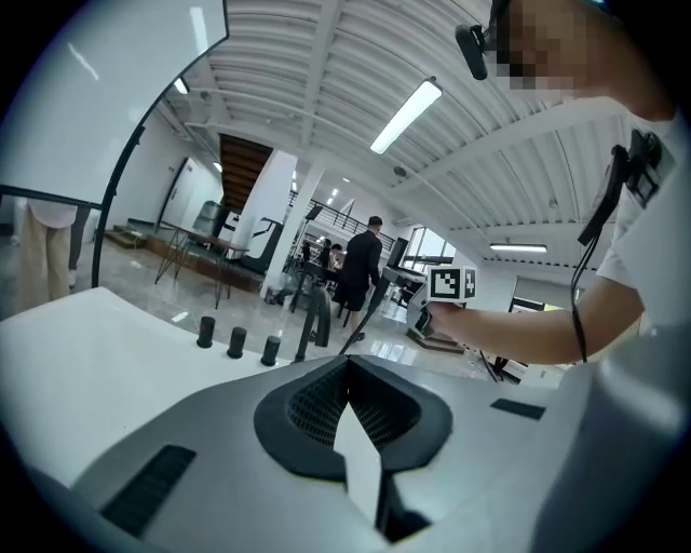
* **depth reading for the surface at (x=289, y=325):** 2.1 metres.
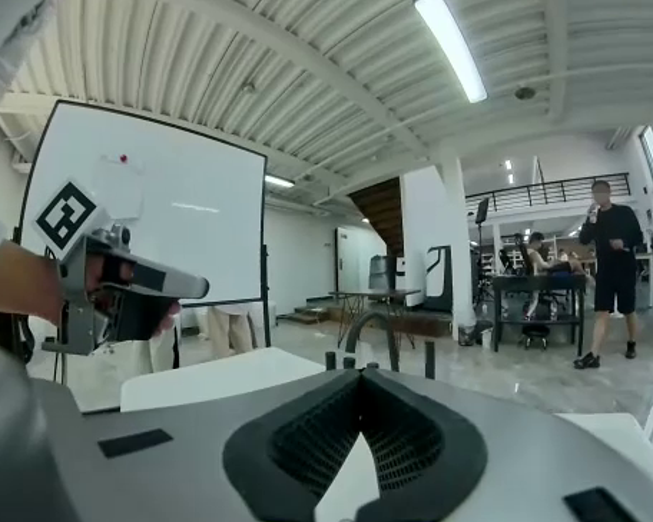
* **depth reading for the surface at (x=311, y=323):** 4.3 metres.
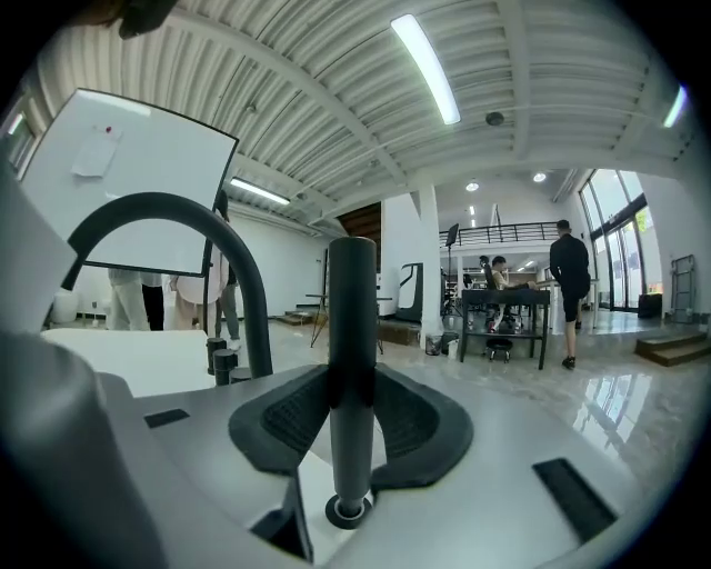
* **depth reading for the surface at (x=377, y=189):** 3.0 metres.
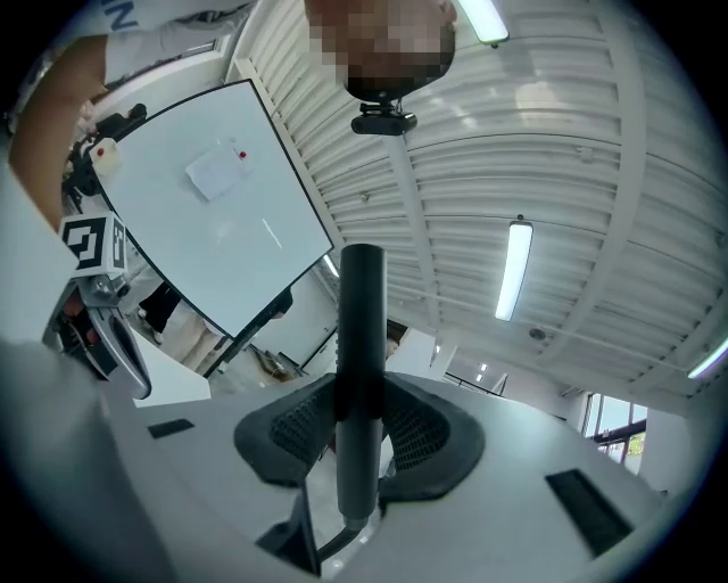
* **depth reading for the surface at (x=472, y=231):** 1.6 metres.
